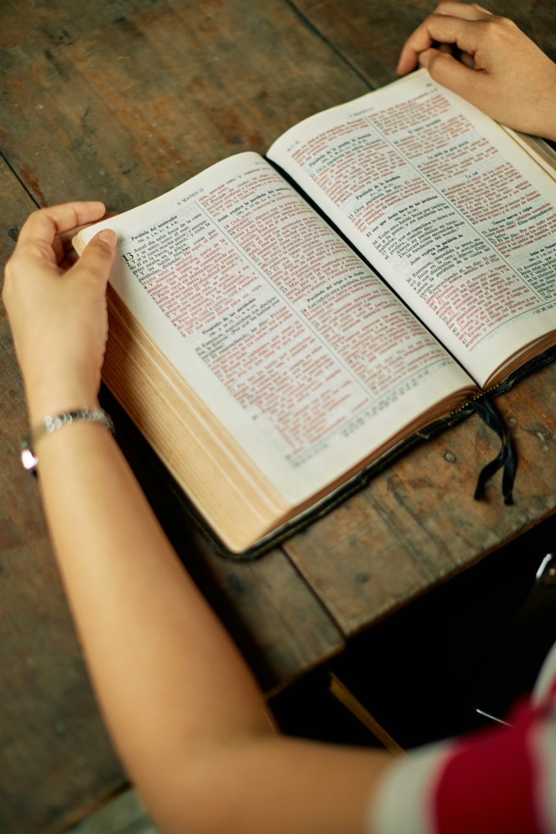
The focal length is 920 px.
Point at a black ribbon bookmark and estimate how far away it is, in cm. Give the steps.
Position in the image: (501, 456)
Edge pixels: (485, 397), (504, 503)
Span in pixels = √((504 − 485)² + (503 − 397)²) = 108 px
Actual span ≈ 6.4 cm
Distance = focal length × actual span / span in pixels = 920 × 6.4 / 108 = 54.5 cm
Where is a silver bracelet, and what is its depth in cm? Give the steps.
Position in the image: (56, 425)
Edge pixels: (21, 450), (102, 410)
Span in pixels = √((102 − 21)² + (450 − 410)²) = 90 px
Actual span ≈ 5.0 cm
Distance = focal length × actual span / span in pixels = 920 × 5.0 / 90 = 51.1 cm
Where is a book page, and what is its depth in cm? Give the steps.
Position in the image: (275, 323)
Edge pixels: (155, 200), (388, 433)
Span in pixels = √((388 − 155)² + (433 − 200)²) = 330 px
Actual span ≈ 19.8 cm
Distance = focal length × actual span / span in pixels = 920 × 19.8 / 330 = 55.2 cm
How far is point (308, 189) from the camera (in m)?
0.609
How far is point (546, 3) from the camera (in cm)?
73.1
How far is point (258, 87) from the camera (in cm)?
67.7
